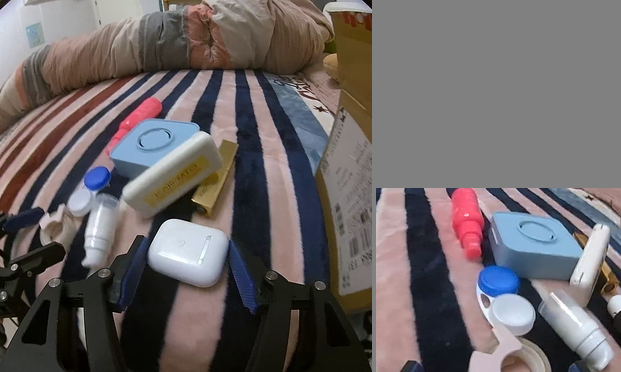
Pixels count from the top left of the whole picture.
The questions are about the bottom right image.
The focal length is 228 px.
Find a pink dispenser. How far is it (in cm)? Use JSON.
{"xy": [515, 371], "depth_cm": 13.0}
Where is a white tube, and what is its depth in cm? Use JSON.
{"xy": [578, 328], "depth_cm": 14.0}
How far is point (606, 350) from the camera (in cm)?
13.2
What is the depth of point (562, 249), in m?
0.195
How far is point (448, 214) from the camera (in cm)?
25.8
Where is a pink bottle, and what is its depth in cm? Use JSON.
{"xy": [467, 226], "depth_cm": 20.6}
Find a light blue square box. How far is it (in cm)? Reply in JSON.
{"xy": [534, 244], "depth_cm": 19.1}
